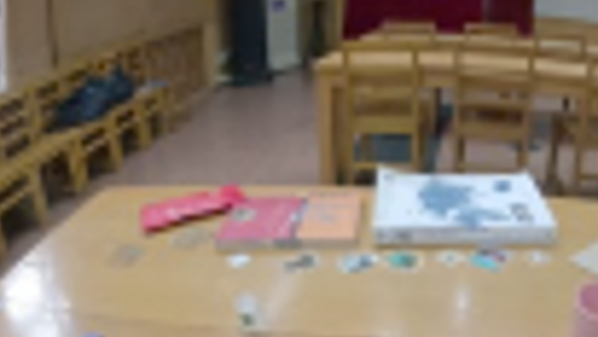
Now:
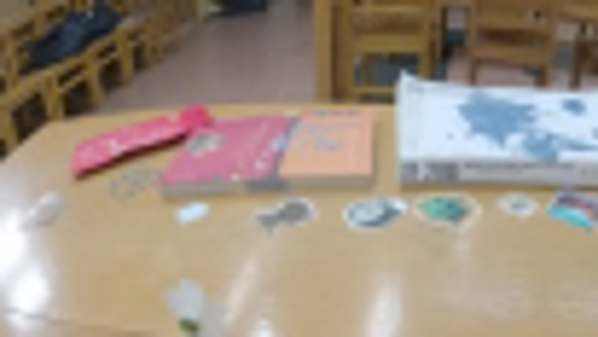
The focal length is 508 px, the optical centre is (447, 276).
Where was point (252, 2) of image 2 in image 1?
[259, 74]
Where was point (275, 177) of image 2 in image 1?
[293, 238]
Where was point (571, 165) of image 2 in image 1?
[488, 230]
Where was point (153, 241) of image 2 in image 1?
[214, 276]
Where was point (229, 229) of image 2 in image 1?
[265, 270]
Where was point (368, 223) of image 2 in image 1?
[353, 269]
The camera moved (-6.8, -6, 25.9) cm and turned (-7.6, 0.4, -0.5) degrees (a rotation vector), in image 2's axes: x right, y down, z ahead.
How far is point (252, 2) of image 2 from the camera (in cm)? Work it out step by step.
Same point in image 1: (259, 74)
Lens distortion: too large to triangulate
Estimated depth ≈ 482.4 cm
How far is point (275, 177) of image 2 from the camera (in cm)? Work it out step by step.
Same point in image 1: (293, 238)
Lens distortion: too large to triangulate
Estimated depth ≈ 47.7 cm
